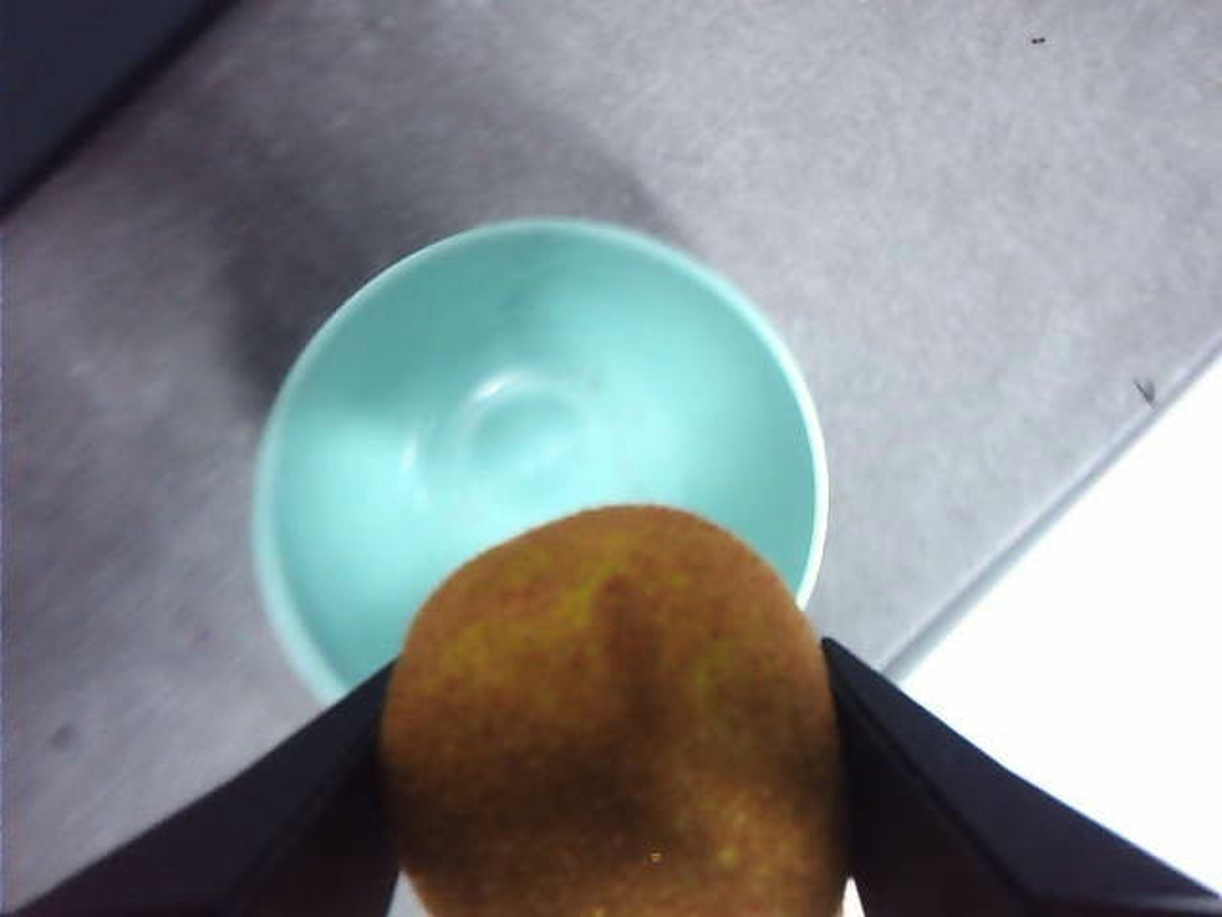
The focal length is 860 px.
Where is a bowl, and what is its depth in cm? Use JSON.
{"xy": [537, 371], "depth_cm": 23.3}
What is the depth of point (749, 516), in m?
0.217
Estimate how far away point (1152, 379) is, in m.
0.266
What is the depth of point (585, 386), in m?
0.236
